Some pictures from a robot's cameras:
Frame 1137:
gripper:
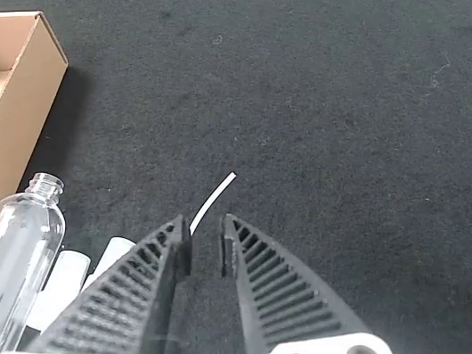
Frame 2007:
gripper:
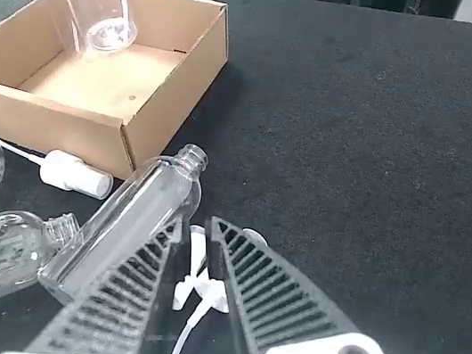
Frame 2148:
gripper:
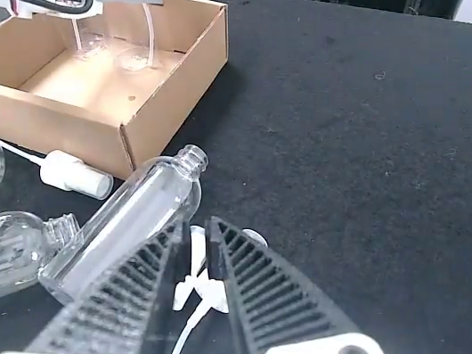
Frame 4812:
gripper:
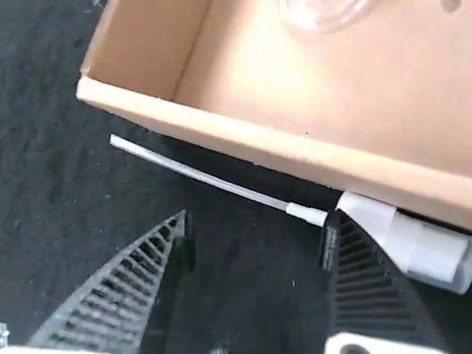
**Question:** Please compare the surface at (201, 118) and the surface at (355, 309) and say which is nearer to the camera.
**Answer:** surface at (355, 309)

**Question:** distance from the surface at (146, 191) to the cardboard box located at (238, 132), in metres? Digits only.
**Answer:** 0.080

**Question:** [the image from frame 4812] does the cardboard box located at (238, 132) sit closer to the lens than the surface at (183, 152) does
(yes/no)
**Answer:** Yes.

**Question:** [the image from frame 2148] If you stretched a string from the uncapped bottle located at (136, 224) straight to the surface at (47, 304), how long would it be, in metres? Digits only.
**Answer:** 0.058

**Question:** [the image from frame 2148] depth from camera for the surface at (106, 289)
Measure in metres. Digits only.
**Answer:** 0.098

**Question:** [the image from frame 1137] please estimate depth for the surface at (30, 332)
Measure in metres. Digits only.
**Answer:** 0.204

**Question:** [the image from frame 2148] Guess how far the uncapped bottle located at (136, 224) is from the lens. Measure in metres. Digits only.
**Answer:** 0.196

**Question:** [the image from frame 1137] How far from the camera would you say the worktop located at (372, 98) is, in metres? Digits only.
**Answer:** 0.268

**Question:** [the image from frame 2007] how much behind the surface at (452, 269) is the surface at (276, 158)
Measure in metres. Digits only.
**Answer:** 0.048

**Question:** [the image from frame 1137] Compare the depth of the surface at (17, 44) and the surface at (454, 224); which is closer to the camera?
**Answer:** surface at (454, 224)

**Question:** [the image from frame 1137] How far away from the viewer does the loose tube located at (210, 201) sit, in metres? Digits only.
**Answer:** 0.237

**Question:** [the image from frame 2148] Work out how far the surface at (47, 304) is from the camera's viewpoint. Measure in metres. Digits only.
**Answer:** 0.196

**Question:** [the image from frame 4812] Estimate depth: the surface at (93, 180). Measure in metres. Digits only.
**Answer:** 0.196

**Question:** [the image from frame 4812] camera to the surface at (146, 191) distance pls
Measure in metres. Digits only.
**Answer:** 0.185

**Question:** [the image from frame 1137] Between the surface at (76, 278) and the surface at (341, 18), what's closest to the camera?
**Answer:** surface at (76, 278)

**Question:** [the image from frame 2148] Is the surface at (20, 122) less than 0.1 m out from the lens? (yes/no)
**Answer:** No.

